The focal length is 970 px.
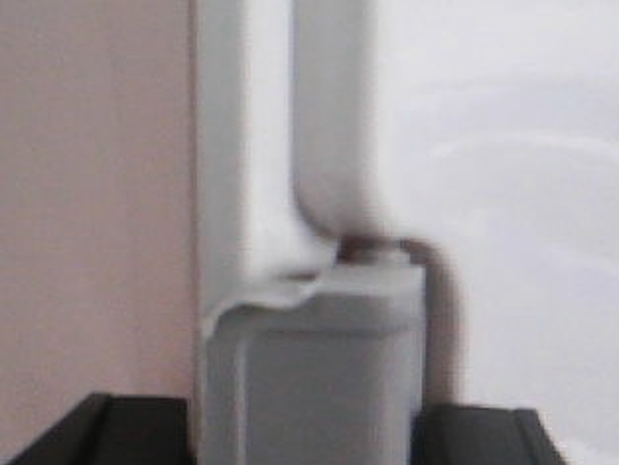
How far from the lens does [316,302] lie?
9.1 centimetres

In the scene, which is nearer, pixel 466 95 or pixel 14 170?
pixel 466 95

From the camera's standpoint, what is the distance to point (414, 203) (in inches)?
3.96

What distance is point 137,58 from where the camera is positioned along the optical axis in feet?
0.340

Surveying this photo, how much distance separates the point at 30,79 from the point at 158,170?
27mm

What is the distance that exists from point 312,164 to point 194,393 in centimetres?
2.8

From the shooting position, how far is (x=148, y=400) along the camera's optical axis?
106mm

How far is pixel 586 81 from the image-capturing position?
11.6 centimetres

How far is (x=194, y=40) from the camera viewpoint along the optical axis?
0.094 m

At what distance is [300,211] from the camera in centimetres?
9.7

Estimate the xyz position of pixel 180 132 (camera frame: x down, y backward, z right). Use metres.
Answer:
(-0.010, -0.100, -0.013)

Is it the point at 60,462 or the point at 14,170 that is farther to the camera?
the point at 14,170

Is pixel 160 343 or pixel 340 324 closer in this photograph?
pixel 340 324

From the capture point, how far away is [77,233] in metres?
0.120

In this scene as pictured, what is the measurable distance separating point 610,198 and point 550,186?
1.3 centimetres

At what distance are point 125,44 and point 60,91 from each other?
15 mm

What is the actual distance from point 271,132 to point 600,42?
4.5cm

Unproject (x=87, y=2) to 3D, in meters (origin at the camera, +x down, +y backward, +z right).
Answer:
(-0.026, -0.109, -0.025)

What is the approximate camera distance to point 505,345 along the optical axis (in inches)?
4.57

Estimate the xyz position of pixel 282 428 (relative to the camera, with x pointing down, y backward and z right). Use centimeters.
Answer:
(1.9, -9.1, -0.3)

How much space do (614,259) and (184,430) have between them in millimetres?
63
